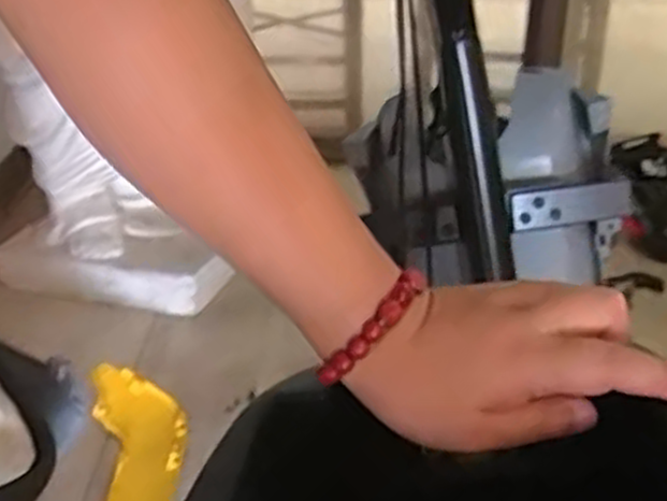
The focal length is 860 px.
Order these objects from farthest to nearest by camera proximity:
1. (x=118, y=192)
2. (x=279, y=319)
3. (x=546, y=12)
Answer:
(x=546, y=12), (x=118, y=192), (x=279, y=319)

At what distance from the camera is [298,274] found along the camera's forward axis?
1.269 ft

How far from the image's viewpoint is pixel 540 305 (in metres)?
0.385

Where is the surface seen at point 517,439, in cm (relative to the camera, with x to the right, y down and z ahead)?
(8.3, 8.5, 38.5)

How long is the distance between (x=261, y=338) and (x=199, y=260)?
0.628ft

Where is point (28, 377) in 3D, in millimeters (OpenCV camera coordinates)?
(-418, 175, 1199)

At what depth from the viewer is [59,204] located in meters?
1.618

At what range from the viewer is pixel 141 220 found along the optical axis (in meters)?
1.720

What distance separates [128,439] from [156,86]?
99.0 cm

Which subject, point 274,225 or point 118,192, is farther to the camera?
point 118,192

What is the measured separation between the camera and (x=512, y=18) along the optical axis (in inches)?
94.26

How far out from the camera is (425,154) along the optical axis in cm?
91.8

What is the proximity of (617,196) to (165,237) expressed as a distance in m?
1.009

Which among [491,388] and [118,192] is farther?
[118,192]

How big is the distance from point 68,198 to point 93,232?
0.330 ft

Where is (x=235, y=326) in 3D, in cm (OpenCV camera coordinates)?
(-16.9, 13.2, 150.7)

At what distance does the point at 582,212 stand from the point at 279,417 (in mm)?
527

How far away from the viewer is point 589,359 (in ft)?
1.206

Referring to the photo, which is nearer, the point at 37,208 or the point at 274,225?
the point at 274,225

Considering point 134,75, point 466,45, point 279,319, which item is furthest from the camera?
point 279,319

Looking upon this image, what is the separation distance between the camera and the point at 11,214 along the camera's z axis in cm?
168.9

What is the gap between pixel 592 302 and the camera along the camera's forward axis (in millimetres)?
383

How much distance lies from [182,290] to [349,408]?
42.57 inches
